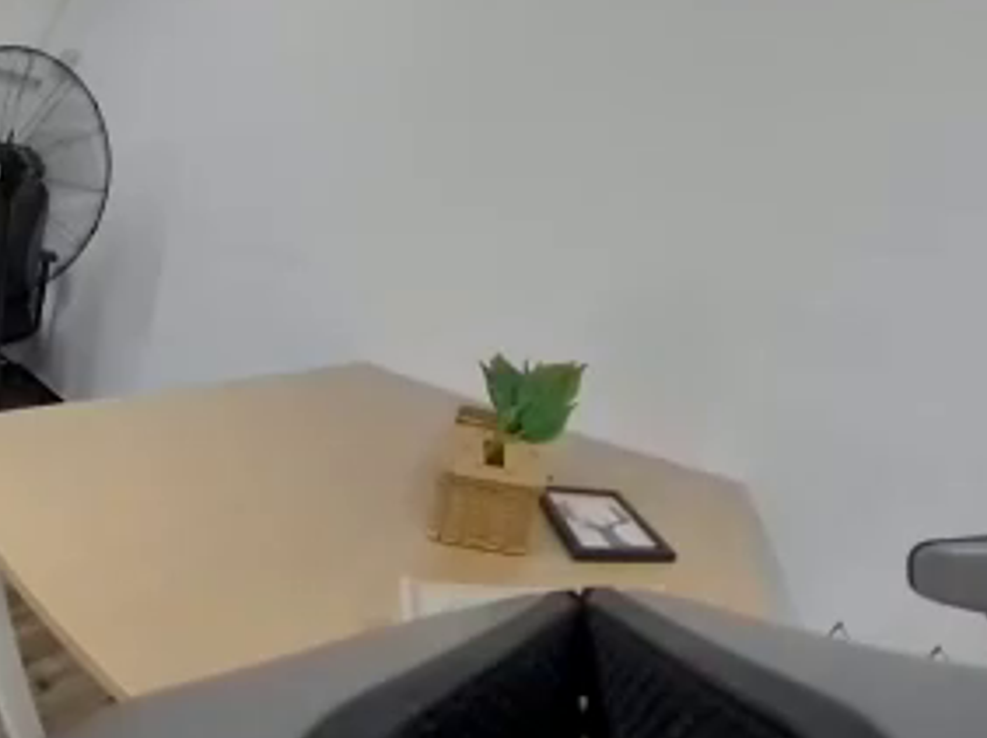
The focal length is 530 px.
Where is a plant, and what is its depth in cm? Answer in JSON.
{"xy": [526, 393], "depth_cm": 76.3}
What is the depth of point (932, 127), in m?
0.956
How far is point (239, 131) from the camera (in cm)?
145.9
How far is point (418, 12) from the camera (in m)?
1.275
